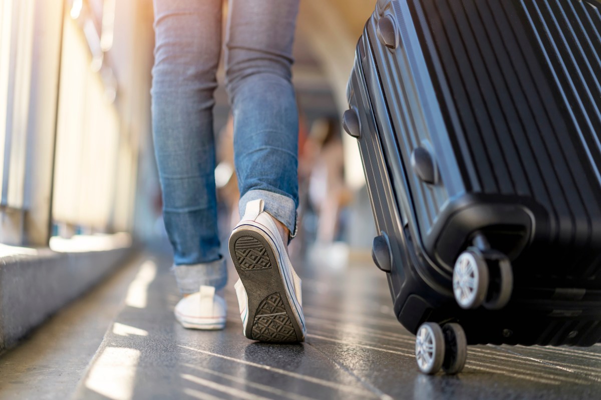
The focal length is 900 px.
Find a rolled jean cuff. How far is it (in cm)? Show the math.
Location: (273, 207)
Endpoints: (244, 194), (295, 217)
Size in the image = √((295 − 244)² + (217 − 194)²) = 56 px
True size ≈ 8.8 cm
Distance = focal length × true size / size in the image = 900 × 8.8 / 56 = 141.4 cm
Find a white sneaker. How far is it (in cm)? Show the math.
Location: (265, 280)
Endpoints: (248, 203), (279, 341)
Size in the image = √((279 − 248)² + (341 − 203)²) = 141 px
True size ≈ 21.5 cm
Distance = focal length × true size / size in the image = 900 × 21.5 / 141 = 137.2 cm
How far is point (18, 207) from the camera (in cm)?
181.0
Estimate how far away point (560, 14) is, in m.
1.355
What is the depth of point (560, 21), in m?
1.347
